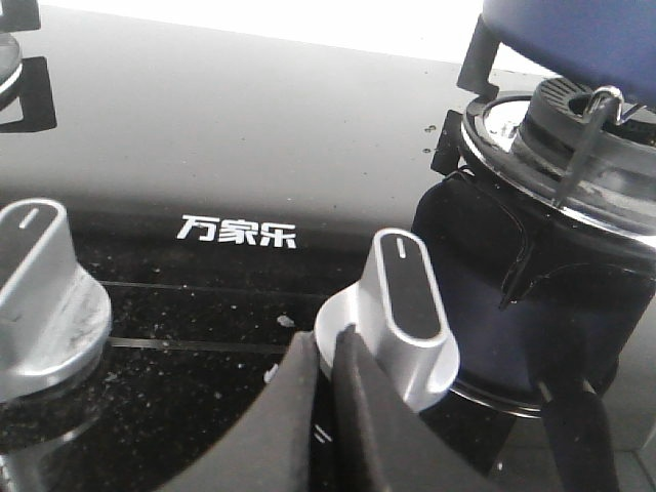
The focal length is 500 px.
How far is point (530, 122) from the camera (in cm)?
29.2
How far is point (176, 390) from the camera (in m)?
0.150
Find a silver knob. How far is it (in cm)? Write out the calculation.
Position in the image: (393, 306)
Endpoints: (342, 291), (456, 340)
Size in pixels = sqrt((456 - 342)^2 + (340 - 291)^2) = 124 px
Actual size: about 3.3 cm
Depth = focal length * actual size / size in pixels = 500 * 3.3 / 124 = 13.3 cm
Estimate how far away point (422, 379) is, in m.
0.118
